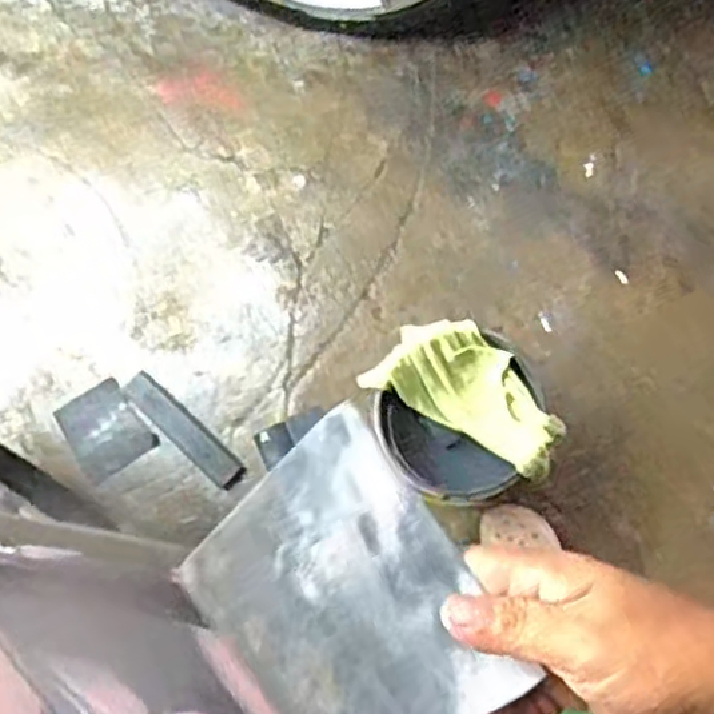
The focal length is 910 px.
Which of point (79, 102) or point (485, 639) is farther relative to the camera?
point (79, 102)

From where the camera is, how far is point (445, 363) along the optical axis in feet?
4.057

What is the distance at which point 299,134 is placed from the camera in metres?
1.610

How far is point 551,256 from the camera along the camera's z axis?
1.490 meters

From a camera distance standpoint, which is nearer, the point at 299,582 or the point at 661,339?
the point at 299,582

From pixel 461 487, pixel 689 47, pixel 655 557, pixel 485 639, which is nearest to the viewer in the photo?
pixel 485 639

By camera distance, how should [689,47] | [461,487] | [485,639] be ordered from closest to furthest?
1. [485,639]
2. [461,487]
3. [689,47]

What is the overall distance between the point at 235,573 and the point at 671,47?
1.484 meters

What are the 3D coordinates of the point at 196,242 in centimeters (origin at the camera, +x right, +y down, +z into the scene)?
(-27.2, -19.9, 159.3)

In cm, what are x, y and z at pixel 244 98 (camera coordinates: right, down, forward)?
(-19.9, -46.6, 163.8)

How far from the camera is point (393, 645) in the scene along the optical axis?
39.0 centimetres

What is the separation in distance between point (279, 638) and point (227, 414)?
111.7 centimetres

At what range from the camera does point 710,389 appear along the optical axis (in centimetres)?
144.8

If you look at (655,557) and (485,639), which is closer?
(485,639)

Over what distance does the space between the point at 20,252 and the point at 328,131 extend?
567mm

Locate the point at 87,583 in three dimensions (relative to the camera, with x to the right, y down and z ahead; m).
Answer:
(-0.177, 0.150, 0.637)

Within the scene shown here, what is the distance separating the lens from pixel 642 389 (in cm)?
145.8

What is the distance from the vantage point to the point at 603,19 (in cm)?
156.4

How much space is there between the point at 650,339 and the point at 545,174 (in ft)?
1.103

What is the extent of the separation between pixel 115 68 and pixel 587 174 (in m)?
0.876

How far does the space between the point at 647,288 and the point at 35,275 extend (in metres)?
1.045

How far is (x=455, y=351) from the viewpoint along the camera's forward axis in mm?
1240

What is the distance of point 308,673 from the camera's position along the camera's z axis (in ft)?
1.275
